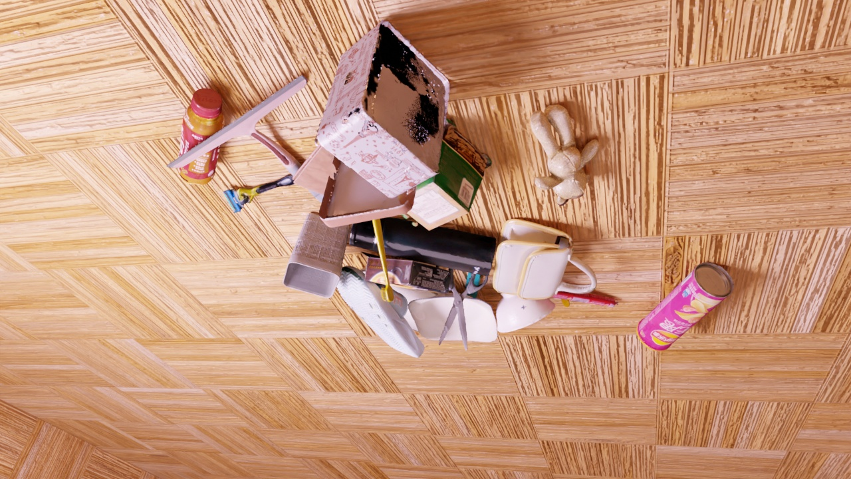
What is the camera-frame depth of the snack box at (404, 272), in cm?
107.3
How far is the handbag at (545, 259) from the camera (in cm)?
103.6
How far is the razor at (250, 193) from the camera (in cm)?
101.8
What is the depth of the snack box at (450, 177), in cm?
87.6
